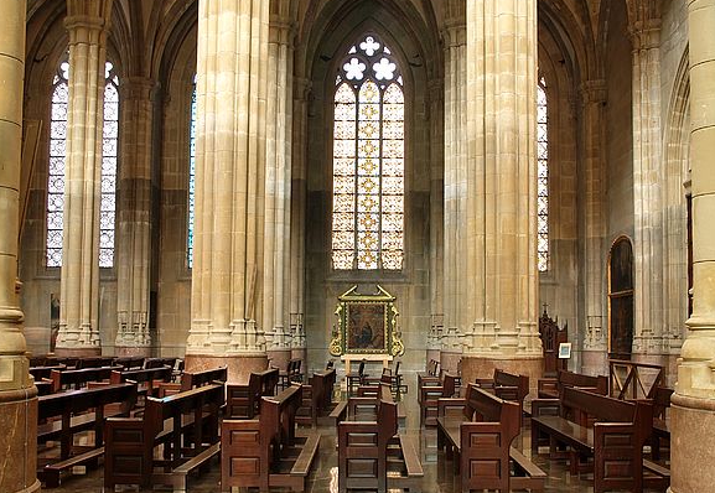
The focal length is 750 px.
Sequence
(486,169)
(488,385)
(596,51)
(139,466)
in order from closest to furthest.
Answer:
(139,466) → (488,385) → (486,169) → (596,51)

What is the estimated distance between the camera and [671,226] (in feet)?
71.3

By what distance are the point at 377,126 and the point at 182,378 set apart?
22.1 metres

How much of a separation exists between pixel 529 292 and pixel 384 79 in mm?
19030

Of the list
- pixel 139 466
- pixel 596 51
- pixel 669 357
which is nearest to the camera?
pixel 139 466

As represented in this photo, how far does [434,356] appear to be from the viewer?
2777cm

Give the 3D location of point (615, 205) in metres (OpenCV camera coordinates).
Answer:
(9.66, -1.56, 27.53)

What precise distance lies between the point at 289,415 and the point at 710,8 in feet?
21.9

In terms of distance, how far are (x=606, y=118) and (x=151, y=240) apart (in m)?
18.6

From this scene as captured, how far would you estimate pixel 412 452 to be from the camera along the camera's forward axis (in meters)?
7.63

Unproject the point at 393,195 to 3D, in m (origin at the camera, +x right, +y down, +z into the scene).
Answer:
(1.53, -2.14, 31.46)

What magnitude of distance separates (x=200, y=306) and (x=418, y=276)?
52.5 ft

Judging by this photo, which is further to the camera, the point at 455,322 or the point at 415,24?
the point at 415,24

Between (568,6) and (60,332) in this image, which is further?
(568,6)

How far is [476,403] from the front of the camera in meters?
9.00

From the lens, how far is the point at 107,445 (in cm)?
741

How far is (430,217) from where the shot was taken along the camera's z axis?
3043 cm

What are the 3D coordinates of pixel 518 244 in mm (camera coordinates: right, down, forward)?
(3330, -38, 15245)

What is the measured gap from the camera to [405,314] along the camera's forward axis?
30352mm

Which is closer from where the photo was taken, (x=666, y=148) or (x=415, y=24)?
(x=666, y=148)

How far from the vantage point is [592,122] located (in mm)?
28931

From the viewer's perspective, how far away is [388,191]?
31456 millimetres

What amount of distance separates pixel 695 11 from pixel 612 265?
22966 mm
